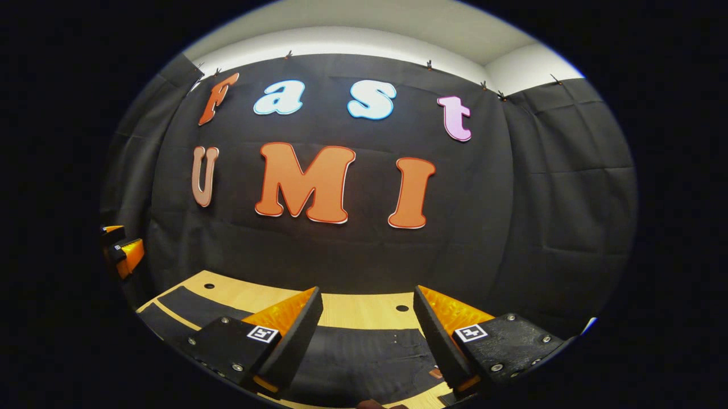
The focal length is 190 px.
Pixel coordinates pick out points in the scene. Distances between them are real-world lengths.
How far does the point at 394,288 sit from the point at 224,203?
0.866 meters

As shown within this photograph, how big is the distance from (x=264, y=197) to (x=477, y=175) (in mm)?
965

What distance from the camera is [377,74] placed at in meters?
0.644

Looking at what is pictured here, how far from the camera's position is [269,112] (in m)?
0.584

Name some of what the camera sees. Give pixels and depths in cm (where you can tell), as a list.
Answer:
- black cloth wall [512,228]: 78.7 cm
- jeans [364,358]

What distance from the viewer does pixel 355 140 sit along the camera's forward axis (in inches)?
25.76

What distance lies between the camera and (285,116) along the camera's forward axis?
0.603m

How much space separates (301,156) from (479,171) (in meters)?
0.826

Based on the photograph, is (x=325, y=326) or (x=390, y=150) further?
(x=390, y=150)

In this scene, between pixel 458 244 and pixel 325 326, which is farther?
pixel 458 244

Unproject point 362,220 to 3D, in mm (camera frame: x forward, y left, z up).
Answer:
(693, 12, -49)

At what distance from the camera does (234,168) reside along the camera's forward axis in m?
0.580

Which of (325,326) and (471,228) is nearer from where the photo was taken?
(325,326)

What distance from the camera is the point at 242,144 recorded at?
22.57 inches

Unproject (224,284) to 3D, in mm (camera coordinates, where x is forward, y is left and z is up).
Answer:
(574, 644, -392)

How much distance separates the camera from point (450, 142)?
733 mm

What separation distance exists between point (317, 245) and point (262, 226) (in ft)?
0.777

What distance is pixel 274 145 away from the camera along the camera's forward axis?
59.7 cm
